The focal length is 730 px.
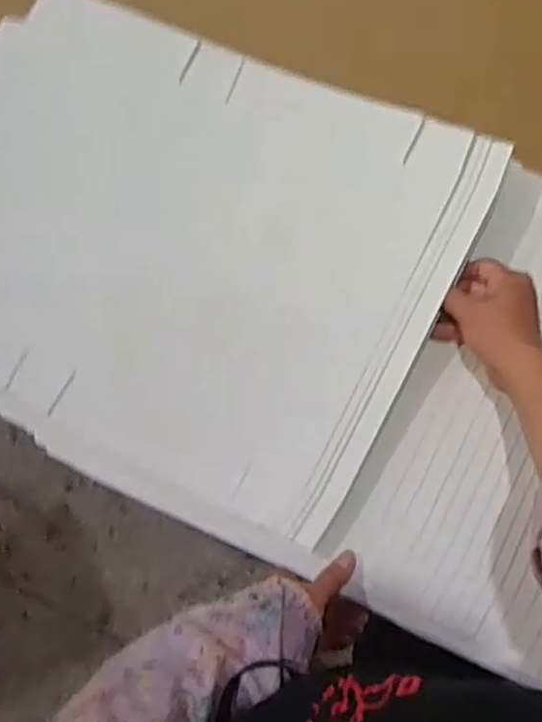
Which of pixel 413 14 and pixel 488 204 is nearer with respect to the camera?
pixel 488 204

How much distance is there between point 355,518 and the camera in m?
0.600

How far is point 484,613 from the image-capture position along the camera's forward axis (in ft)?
1.902

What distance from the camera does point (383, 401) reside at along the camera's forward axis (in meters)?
0.614

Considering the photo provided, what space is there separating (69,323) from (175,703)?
0.356 meters

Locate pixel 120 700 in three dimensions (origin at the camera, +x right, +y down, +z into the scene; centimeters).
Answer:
(-9.4, 21.3, 43.8)

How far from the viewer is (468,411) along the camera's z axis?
2.040 ft

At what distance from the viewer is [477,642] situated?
576mm

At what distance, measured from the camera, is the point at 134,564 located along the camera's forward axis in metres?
1.377

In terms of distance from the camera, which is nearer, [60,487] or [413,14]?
[413,14]

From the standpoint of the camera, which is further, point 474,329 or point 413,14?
point 413,14

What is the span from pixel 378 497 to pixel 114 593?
36.64 inches

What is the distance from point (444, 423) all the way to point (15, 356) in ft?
1.268

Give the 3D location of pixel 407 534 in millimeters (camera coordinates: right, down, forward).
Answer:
(112, 143, 597)

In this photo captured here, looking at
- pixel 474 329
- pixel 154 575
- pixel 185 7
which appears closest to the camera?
pixel 474 329

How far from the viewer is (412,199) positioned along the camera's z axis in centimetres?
65.4

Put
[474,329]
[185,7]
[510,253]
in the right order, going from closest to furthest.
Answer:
[474,329]
[510,253]
[185,7]

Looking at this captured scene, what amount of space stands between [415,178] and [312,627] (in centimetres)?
38.9

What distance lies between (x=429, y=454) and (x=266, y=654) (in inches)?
8.76

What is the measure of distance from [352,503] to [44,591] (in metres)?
1.003

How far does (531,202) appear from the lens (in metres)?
0.662

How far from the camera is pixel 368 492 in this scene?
604mm

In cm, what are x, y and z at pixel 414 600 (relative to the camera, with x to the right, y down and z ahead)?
(11.6, 19.4, 58.4)
